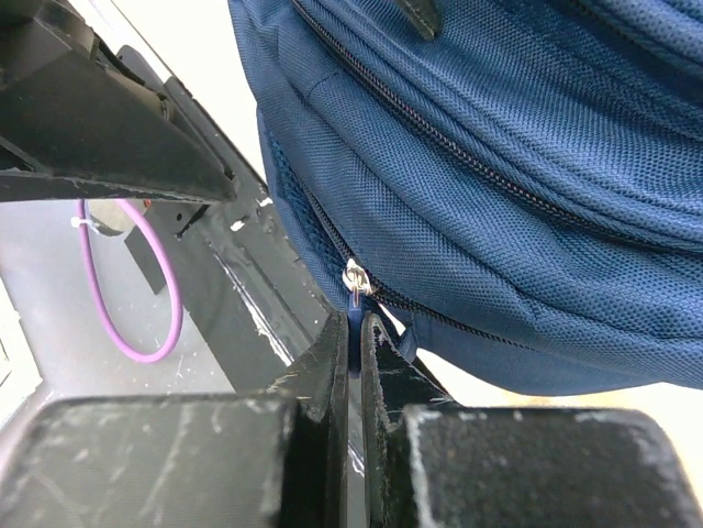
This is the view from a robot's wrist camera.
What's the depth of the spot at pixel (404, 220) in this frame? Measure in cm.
12.4 cm
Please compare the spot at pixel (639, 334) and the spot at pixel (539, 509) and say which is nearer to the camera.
the spot at pixel (539, 509)
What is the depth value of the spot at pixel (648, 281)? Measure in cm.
10.1 cm
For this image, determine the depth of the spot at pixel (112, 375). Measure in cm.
36.0 cm
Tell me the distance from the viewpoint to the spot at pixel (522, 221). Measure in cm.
11.1 cm
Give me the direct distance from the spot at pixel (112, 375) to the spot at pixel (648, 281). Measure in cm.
38.8 cm
